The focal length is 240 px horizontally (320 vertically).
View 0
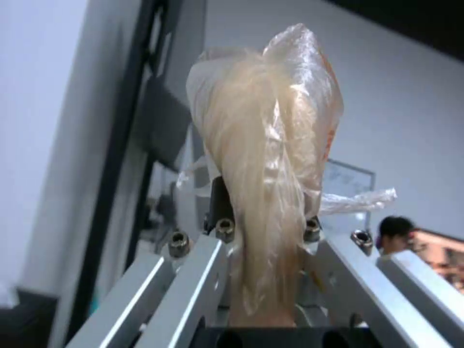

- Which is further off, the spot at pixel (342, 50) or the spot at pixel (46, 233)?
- The spot at pixel (342, 50)
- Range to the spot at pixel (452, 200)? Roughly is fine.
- Approximately 310 centimetres
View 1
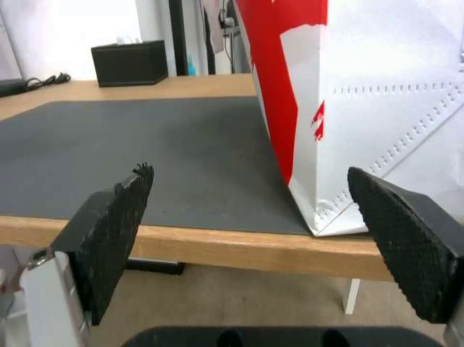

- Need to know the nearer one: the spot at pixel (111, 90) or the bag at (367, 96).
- The bag at (367, 96)
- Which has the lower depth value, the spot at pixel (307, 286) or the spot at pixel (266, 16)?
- The spot at pixel (266, 16)
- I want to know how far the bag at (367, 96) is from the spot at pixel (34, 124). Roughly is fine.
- Approximately 67 centimetres
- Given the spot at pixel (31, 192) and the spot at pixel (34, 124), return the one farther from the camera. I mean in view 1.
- The spot at pixel (34, 124)
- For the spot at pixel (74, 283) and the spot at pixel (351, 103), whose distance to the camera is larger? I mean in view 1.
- The spot at pixel (351, 103)
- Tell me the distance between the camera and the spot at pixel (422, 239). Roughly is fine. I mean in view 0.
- Approximately 113 centimetres
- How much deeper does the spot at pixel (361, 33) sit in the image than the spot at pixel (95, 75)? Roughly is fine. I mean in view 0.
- Approximately 242 centimetres
